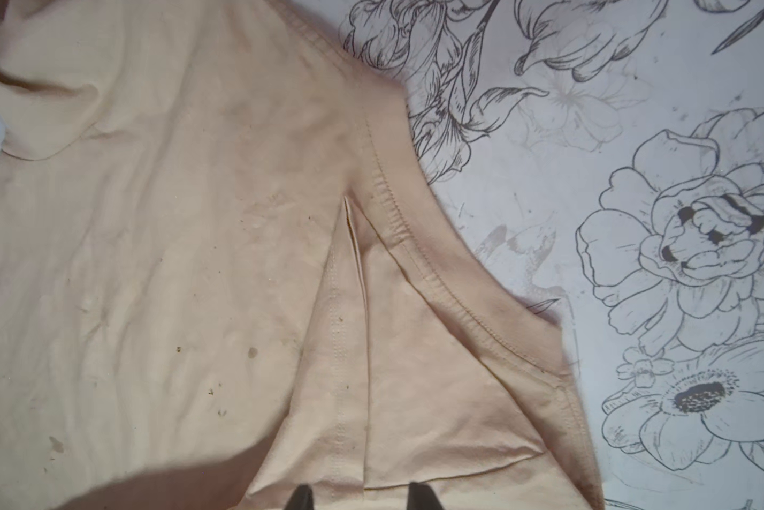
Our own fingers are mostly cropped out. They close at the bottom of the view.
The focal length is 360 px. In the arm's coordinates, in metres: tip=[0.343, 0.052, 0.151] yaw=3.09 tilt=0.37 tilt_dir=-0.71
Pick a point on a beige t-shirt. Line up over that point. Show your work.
Beige t-shirt: pixel (213, 317)
Where the gripper would land: (432, 335)
Gap right in the picture ≈ -0.162 m
Gap up in the picture ≈ -0.002 m
Picture right, in the arm's axes = (cos(yaw), sin(yaw)) = (cos(3.09), sin(3.09)) = (-0.999, 0.052)
Picture up, in the arm's axes = (-sin(yaw), cos(yaw)) = (-0.052, -0.999)
Move = gap right × picture right + gap up × picture up = -0.162 × (-0.999, 0.052) + (-0.002) × (-0.052, -0.999) = (0.162, -0.006) m
Goal = tip + move = (0.343, 0.052) + (0.162, -0.006) = (0.505, 0.046) m
Distance to move = √(0.162² + (-0.006)²) = 0.162 m
Lined up to begin with (within 0.02 m)? 0.162 ≥ 0.02, so no
